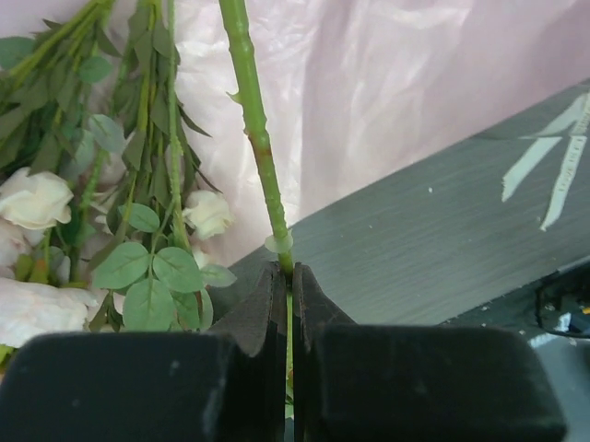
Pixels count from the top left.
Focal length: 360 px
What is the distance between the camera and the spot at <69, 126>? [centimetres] 24.5 cm.
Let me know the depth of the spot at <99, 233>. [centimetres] 28.6 cm.
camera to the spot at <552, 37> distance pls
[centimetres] 26.9 cm.
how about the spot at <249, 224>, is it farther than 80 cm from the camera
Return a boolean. False
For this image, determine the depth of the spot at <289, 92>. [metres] 0.318 m.
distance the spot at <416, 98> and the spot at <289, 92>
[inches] 4.4 in.
